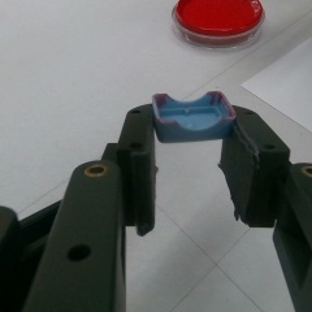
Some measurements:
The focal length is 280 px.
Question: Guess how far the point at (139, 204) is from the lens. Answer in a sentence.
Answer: It's about 3.3 inches away.

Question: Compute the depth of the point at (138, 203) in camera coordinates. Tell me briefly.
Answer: 3.3 inches, roughly.

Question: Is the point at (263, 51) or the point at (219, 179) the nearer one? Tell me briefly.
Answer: The point at (219, 179).

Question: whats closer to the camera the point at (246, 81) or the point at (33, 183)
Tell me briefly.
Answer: Closer: the point at (33, 183)

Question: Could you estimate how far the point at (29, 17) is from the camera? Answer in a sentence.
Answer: The point at (29, 17) sits about 11.0 inches away.

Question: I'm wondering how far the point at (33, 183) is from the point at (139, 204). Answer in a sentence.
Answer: The distance is about 4.2 inches.

